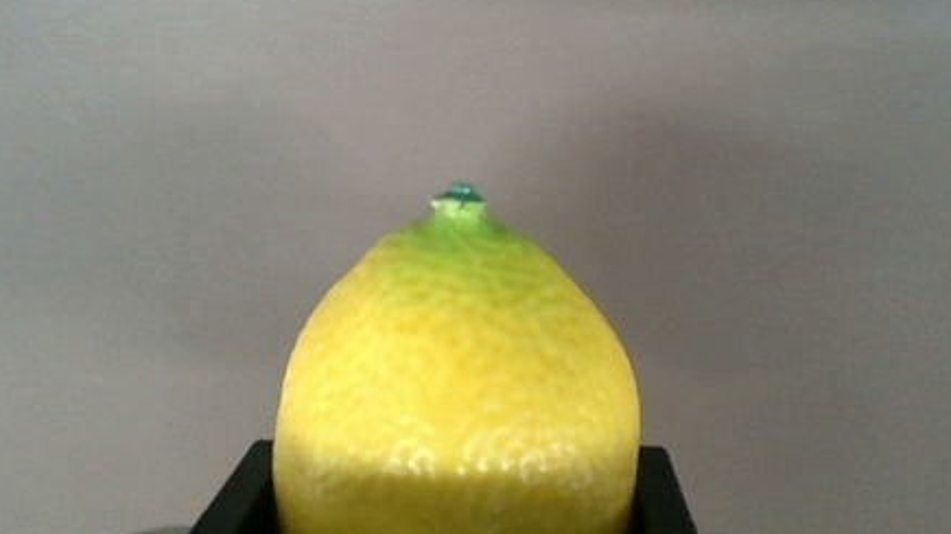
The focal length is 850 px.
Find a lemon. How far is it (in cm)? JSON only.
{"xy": [458, 416], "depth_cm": 12.0}
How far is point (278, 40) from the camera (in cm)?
25.1
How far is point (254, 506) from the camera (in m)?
0.136
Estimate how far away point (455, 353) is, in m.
0.123
